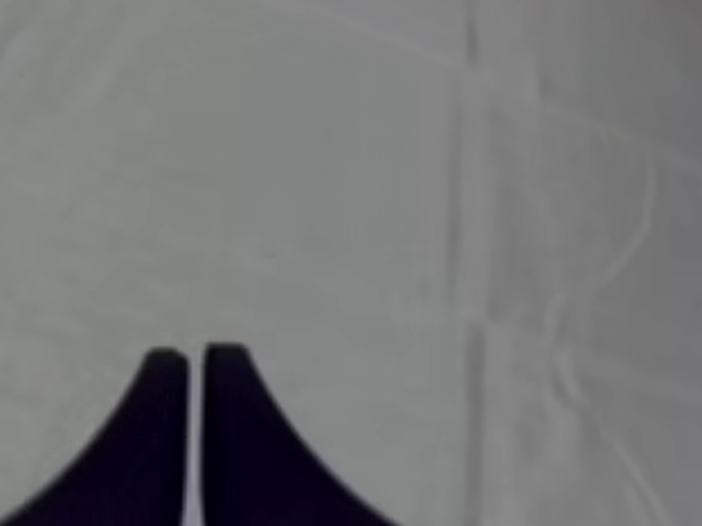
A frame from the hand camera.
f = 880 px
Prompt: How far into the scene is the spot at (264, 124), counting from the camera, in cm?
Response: around 39 centimetres

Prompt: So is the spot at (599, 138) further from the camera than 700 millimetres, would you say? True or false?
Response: false

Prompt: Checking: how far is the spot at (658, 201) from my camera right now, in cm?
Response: around 47 centimetres

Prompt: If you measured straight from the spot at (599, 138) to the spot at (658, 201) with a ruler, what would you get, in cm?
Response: around 5 centimetres

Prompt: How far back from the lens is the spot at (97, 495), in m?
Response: around 0.07 metres

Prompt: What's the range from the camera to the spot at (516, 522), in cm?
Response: around 31 centimetres

